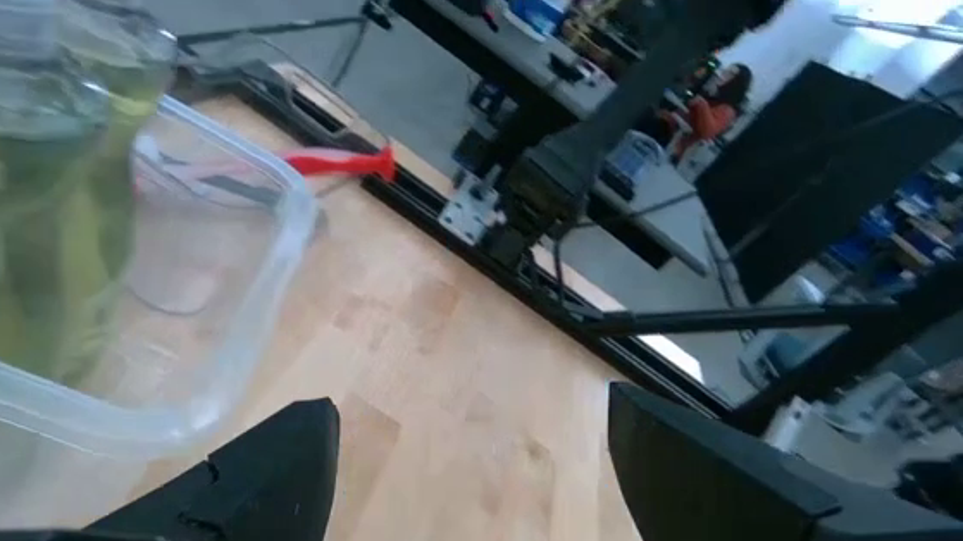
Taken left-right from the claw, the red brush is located 95 mm to the left.
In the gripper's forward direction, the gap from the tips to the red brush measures 373 mm.
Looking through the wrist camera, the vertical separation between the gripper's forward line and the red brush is 10 mm up.
